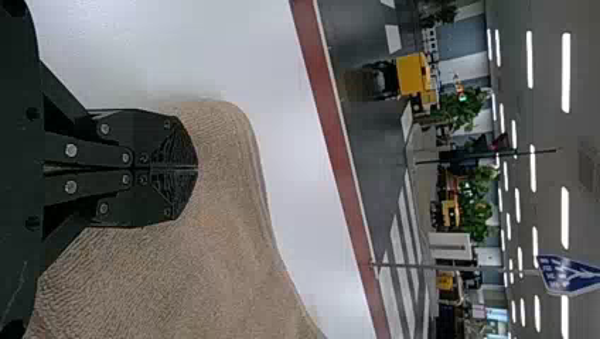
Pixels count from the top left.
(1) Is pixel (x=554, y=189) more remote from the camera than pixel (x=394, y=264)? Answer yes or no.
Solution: yes
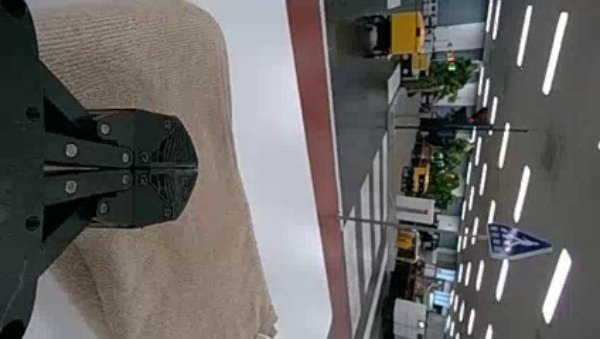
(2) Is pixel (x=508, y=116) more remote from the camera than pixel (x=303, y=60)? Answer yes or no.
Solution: yes
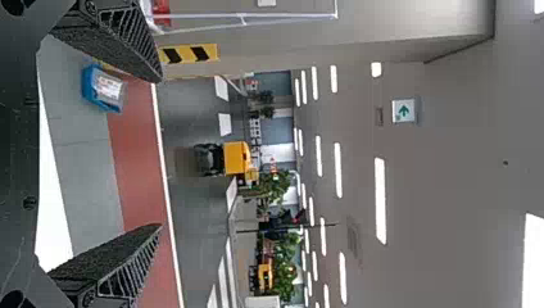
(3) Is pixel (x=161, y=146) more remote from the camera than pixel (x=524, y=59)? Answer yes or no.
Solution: yes
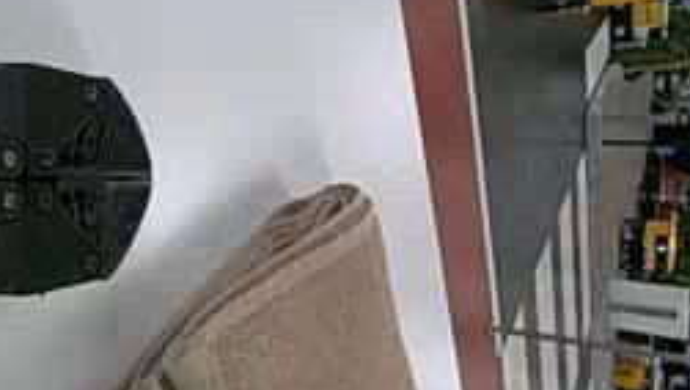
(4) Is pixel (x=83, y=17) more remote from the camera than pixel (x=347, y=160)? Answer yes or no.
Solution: no
